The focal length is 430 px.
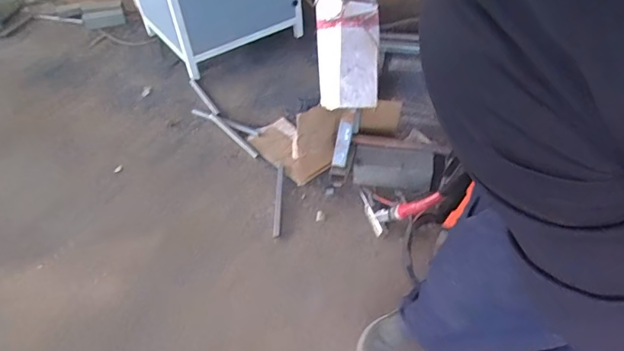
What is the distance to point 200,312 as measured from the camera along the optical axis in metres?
1.52

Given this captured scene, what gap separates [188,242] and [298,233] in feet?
1.48

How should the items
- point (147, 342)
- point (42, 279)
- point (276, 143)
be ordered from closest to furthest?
point (147, 342), point (42, 279), point (276, 143)

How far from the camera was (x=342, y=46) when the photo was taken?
5.441 feet

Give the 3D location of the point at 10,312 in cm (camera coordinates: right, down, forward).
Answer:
(-106.2, 48.2, 152.3)

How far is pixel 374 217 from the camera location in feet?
5.61

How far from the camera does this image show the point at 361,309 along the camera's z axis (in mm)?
1525

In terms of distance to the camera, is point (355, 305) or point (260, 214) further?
point (260, 214)

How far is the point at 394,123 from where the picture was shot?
2138 mm

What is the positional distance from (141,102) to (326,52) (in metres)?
1.19

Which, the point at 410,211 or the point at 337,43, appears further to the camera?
the point at 337,43

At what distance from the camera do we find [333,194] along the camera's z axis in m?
1.88

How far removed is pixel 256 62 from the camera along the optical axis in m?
2.71

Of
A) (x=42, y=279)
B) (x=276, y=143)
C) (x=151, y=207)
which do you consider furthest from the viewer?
(x=276, y=143)

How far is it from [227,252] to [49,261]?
0.66 m

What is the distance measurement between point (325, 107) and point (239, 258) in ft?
2.23

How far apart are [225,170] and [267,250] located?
50.3 cm

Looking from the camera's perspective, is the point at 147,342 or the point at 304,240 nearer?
the point at 147,342

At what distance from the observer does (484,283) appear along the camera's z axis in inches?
24.48

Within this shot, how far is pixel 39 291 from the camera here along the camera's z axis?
1.57 m

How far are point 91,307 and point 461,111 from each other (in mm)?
1765

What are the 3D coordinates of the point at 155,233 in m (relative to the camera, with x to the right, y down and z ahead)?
(-0.628, 0.234, 1.733)

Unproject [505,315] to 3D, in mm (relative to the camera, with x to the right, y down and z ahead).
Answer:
(291, 210, 650)
